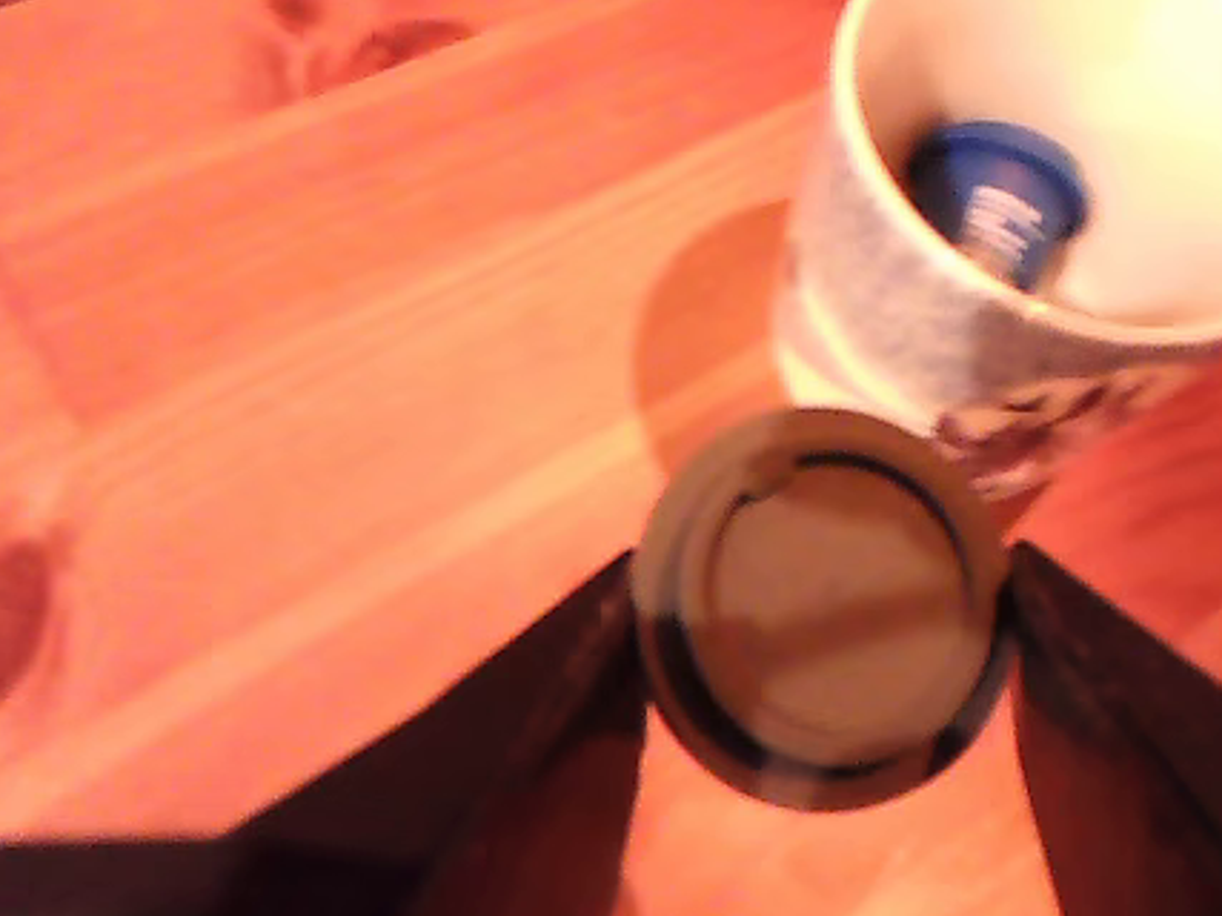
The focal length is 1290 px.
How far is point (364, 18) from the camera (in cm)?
27.9
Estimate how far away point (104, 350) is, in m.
0.233
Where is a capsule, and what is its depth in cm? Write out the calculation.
Location: (819, 599)
Endpoints: (813, 409), (828, 810)
Size in pixels = √((828 - 813)² + (810 - 409)²) = 401 px
True size ≈ 3.5 cm
Depth = focal length × true size / size in pixels = 1290 × 3.5 / 401 = 11.3 cm
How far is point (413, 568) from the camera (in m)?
0.227
